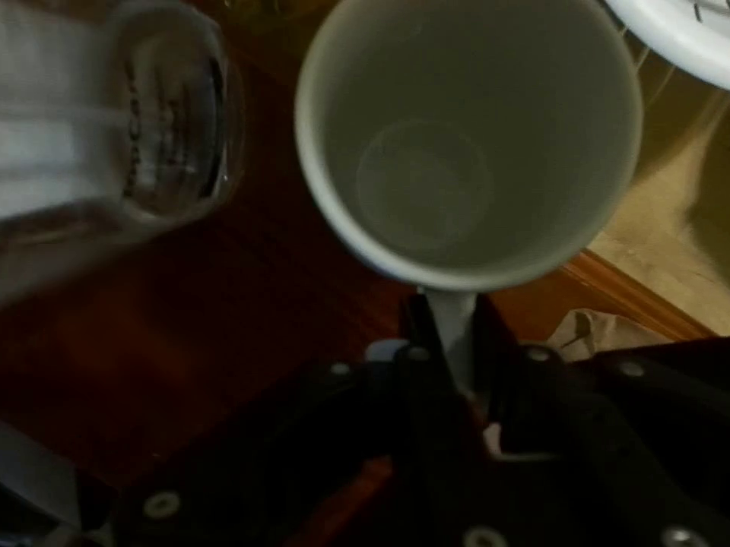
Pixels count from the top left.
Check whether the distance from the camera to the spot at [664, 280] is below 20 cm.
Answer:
no
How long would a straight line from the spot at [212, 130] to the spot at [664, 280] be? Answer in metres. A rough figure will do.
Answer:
0.36 m
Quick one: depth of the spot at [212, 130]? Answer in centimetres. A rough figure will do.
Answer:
23 cm
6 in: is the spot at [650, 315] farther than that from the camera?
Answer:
yes
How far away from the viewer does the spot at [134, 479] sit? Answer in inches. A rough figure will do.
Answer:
13 in
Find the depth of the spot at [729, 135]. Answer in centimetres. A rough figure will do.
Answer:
41 cm
